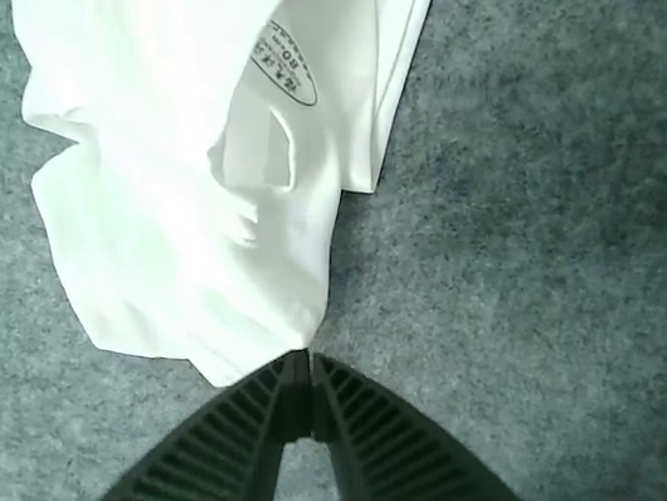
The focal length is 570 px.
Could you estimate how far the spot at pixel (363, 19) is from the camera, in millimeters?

189

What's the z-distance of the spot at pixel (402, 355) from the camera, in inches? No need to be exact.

8

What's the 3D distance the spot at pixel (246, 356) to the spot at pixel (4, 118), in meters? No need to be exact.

0.14

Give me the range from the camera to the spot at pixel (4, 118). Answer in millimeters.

220

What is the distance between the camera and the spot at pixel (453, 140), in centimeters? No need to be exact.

20

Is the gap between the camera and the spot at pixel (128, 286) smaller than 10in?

yes

